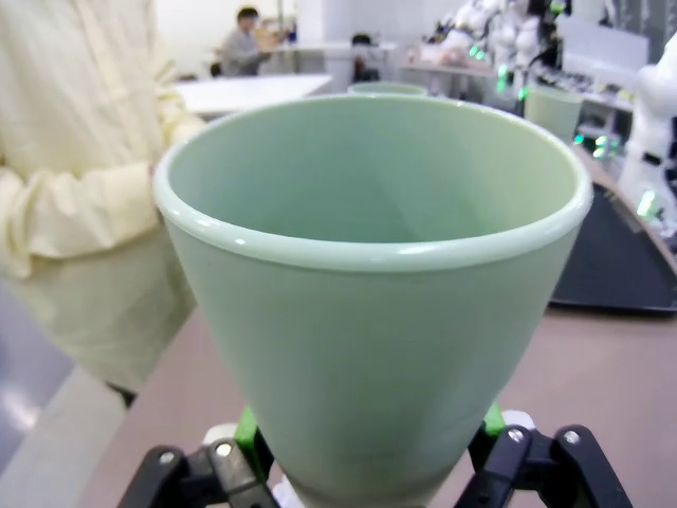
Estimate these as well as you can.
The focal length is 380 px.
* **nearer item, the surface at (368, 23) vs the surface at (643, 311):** the surface at (643, 311)
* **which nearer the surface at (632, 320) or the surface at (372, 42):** the surface at (632, 320)
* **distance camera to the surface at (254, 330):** 2.4 inches
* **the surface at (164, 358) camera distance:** 11.9 inches
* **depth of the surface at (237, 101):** 45.5 inches
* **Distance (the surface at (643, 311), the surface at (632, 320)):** 1.1 inches
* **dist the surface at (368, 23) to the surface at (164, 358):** 199.3 inches
